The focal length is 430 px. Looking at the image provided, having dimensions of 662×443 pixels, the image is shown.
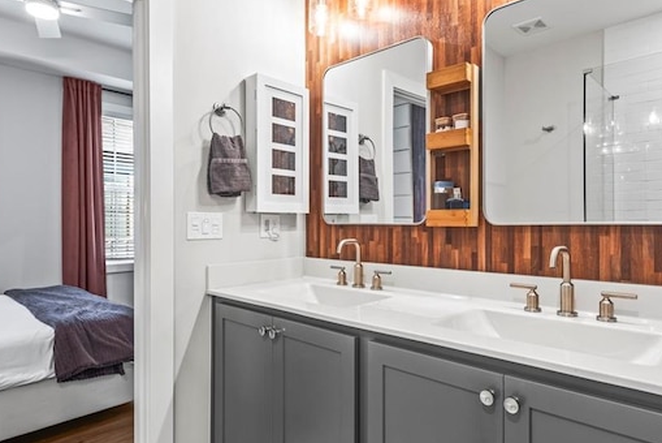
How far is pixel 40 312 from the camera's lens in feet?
9.53

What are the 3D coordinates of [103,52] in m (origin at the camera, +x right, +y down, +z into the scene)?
(-2.06, -1.53, 4.13)

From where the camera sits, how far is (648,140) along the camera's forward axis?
1.27 meters

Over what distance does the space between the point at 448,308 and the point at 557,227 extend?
47cm

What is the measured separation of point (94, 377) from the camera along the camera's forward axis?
2.65 metres

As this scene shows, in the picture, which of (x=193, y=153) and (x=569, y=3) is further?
(x=193, y=153)

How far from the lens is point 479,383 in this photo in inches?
39.6

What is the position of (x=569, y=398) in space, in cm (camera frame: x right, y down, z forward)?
(50, 37, 86)

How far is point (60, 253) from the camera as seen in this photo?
13.8ft

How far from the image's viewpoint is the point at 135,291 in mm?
1834

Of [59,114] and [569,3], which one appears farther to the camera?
[59,114]

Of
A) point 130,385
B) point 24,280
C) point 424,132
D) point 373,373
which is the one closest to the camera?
point 373,373

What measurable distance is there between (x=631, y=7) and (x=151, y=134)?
5.67 feet

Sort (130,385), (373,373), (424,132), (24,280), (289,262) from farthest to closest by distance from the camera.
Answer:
(24,280) > (130,385) > (289,262) > (424,132) > (373,373)

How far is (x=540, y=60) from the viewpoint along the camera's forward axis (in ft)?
4.98

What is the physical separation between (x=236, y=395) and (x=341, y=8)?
1.90m

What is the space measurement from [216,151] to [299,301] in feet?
2.53

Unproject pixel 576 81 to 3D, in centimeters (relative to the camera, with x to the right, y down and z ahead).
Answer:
(83, -47, 143)

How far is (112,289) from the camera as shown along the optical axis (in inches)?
178

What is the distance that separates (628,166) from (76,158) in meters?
4.45

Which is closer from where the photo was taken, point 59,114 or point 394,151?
point 394,151

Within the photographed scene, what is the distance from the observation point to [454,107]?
1.76 m

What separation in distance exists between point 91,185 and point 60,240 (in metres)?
0.58
